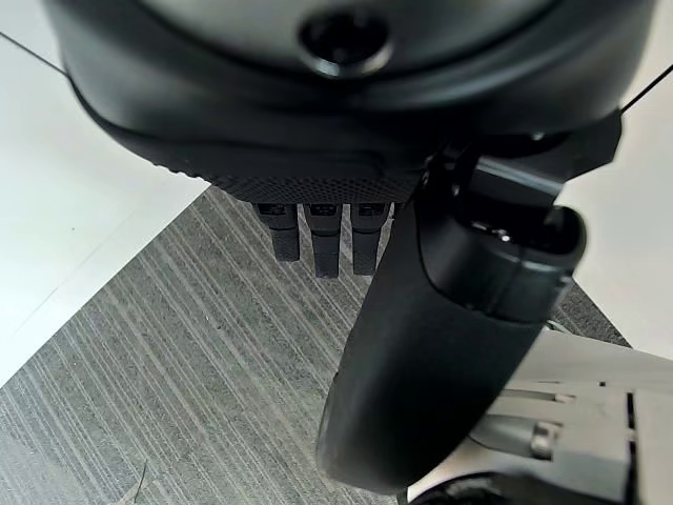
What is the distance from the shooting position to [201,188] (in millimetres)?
609

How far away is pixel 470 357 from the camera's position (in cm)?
6.2

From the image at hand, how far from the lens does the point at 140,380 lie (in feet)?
1.974

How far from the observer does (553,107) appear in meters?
0.048

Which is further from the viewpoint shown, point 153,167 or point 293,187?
point 153,167

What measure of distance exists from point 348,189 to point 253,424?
0.605m

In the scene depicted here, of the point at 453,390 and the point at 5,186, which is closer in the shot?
the point at 453,390

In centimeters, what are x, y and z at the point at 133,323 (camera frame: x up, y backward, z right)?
(-11.2, -61.0, -41.9)

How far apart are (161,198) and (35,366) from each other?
439mm

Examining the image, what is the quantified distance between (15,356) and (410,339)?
903 millimetres

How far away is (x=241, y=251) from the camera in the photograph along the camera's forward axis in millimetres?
589

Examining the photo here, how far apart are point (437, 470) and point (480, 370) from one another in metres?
0.030

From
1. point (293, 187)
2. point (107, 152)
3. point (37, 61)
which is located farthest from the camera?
point (107, 152)

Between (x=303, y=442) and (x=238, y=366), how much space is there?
0.176 meters

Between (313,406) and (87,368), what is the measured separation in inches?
17.87

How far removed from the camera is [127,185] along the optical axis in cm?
53.1

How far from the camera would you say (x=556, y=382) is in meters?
0.080

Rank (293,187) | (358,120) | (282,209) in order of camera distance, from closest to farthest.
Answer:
(358,120), (293,187), (282,209)

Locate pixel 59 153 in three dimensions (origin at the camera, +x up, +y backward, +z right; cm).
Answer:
(14.7, -41.5, -38.4)

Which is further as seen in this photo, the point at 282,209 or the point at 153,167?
the point at 153,167

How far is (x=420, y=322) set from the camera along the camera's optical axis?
62 millimetres

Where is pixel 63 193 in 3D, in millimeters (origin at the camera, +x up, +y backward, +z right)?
(106, -468, -425)

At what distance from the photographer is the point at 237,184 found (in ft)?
0.246
